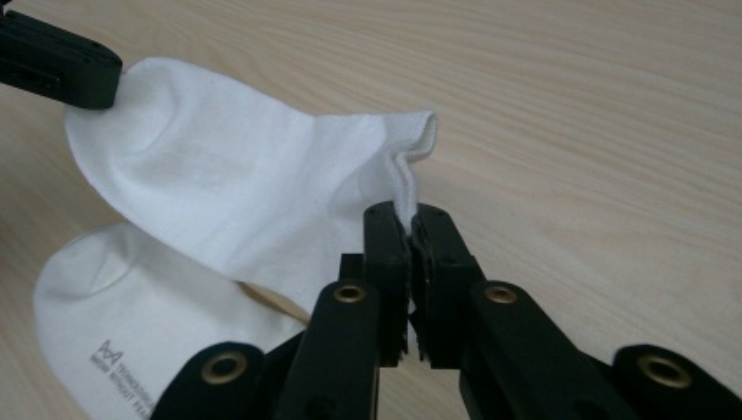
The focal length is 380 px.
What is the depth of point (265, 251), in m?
0.161
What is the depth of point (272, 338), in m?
0.172
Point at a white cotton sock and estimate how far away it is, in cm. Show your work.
Location: (245, 179)
Endpoints: (220, 273), (257, 93)
Apparent size = sqrt((257 - 220)^2 + (273 - 93)^2) = 184 px
Physical size ≈ 8.7 cm
Distance from the camera = focal length * physical size / apparent size = 380 * 8.7 / 184 = 18.0 cm
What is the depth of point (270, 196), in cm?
17.1
